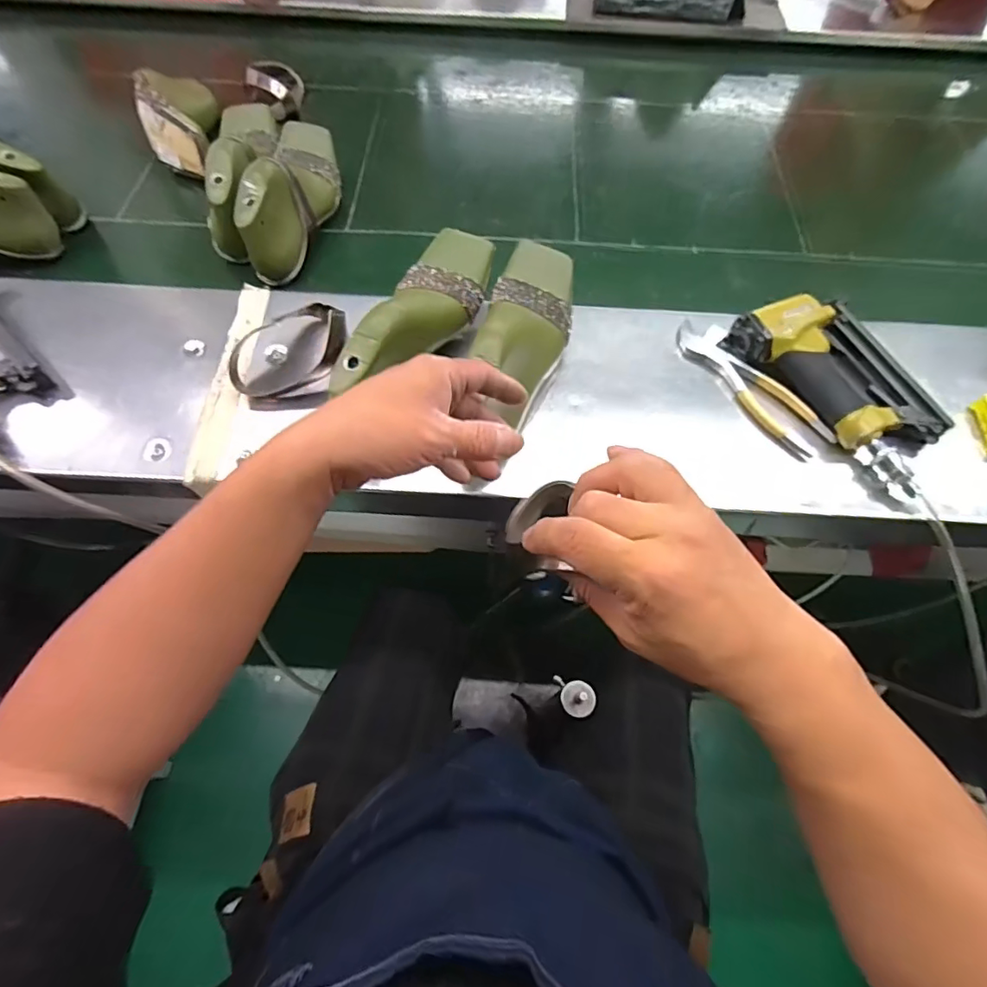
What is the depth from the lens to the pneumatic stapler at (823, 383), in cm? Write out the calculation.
Edge pixels: (720, 339), (918, 496)
Physical size across the view: about 25.7 cm
Size in the image = sqrt((918 - 720)^2 + (496 - 339)^2) = 253 px
Focal length: about 530 px
Depth = focal length * physical size / size in the image = 530 * 25.7 / 253 = 53.8 cm
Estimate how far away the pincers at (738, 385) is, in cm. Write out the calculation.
Edge pixels: (679, 326), (815, 453)
Physical size across the view: about 19.3 cm
Size in the image = sqrt((815 - 679)^2 + (453 - 326)^2) = 186 px
Depth = focal length * physical size / size in the image = 530 * 19.3 / 186 = 55.0 cm
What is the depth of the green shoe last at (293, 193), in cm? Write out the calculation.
Edge pixels: (329, 131), (249, 262)
Physical size across the view: about 19.0 cm
Size in the image = sqrt((329 - 249)^2 + (262 - 131)^2) = 153 px
Depth = focal length * physical size / size in the image = 530 * 19.0 / 153 = 65.8 cm
